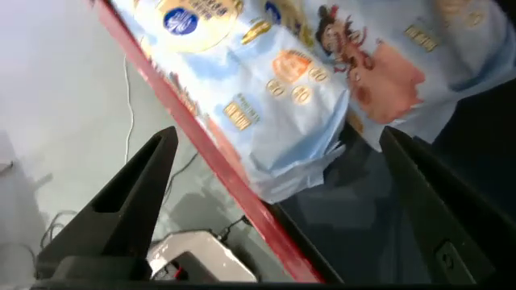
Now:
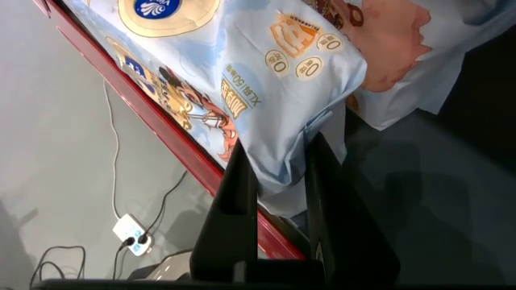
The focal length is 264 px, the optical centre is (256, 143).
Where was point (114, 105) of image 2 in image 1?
[132, 80]
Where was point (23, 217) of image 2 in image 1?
[39, 180]
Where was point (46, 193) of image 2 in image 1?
[61, 160]
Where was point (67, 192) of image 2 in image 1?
[81, 161]
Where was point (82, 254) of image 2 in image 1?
hidden
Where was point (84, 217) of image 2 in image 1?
[95, 187]
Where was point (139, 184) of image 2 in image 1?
hidden
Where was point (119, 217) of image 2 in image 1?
hidden
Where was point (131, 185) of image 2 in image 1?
hidden
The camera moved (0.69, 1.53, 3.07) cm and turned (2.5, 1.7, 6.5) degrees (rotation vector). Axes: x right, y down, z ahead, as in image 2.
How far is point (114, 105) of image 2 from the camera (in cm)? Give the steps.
Same point in image 1: (132, 80)
Lens distortion: small
Corrected for the turn = (132, 80) rotated by (-2.5, -1.7, -6.5) degrees = (118, 106)
Shift in x = 118 - 114 = 4 px, too small to triangulate
Depth: about 132.2 cm
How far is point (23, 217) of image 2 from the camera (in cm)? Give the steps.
Same point in image 1: (39, 180)
Lens distortion: small
Corrected for the turn = (39, 180) rotated by (-2.5, -1.7, -6.5) degrees = (30, 219)
Shift in x = 30 - 23 = 7 px, too small to triangulate
Depth: about 128.6 cm
